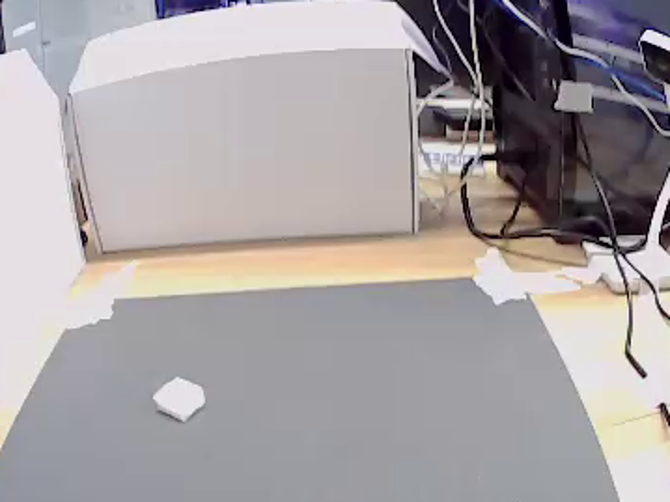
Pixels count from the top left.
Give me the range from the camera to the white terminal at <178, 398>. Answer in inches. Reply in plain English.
13 inches from the camera.
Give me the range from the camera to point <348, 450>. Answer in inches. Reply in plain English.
11 inches from the camera.
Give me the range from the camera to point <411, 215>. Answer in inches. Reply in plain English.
20 inches from the camera.
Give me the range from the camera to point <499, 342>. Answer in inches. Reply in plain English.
14 inches from the camera.
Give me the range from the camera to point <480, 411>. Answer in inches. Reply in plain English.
12 inches from the camera.
